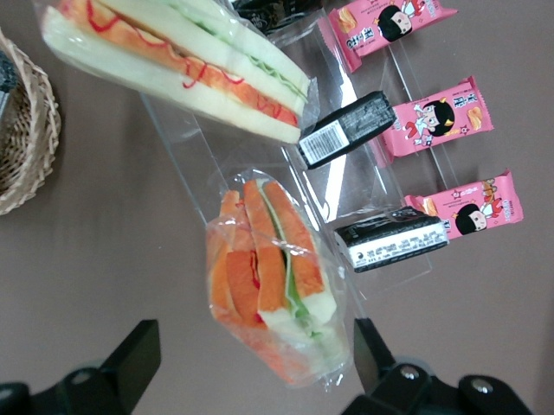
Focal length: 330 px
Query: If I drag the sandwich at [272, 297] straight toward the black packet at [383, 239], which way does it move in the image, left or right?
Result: Right.
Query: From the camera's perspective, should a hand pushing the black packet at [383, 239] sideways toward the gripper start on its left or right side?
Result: Right.
